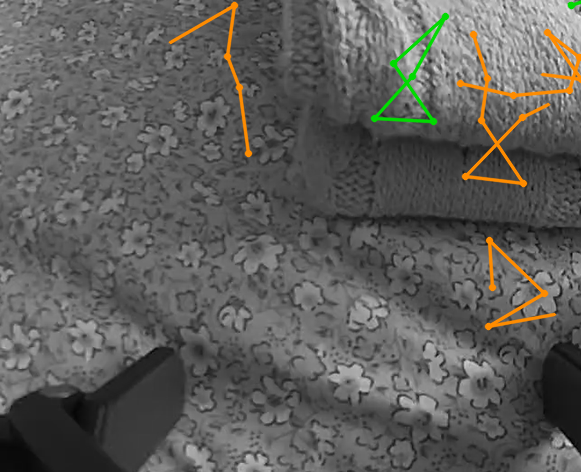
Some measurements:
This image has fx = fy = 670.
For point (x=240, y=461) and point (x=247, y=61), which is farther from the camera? Point (x=247, y=61)
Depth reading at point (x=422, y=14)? 12.0 cm
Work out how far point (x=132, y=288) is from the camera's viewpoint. 15.4 cm
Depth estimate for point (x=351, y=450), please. 13.2 cm
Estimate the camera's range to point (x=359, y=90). 12.2 cm
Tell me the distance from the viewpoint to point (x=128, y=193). 17.0 cm
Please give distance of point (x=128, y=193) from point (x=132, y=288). 2.8 cm
